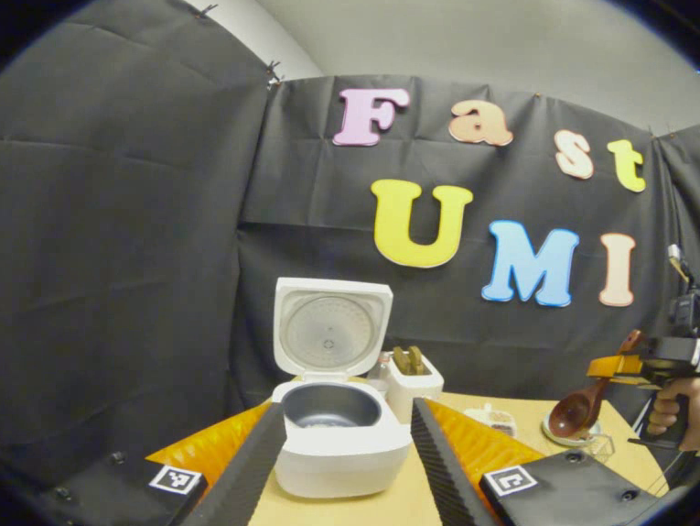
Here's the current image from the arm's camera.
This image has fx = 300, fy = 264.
Q1. What's the distance to the surface at 389,97 from the camera position, in centimeters?
A1. ~110.7 centimeters

Q2. Could you tell me how far apart the surface at 389,97 and the surface at 371,213 really are, in centimeters?
A2. ~63.1 centimeters

Q3. If I'm looking through this camera, how far away is the surface at 296,347, in centimeters?
A3. ~67.4 centimeters

Q4. distance from camera to the surface at 386,222, in centimeters?
A4. ~109.1 centimeters

Q5. Less than 50 centimeters between the lens and the surface at 371,213? Yes or no?
A5. no

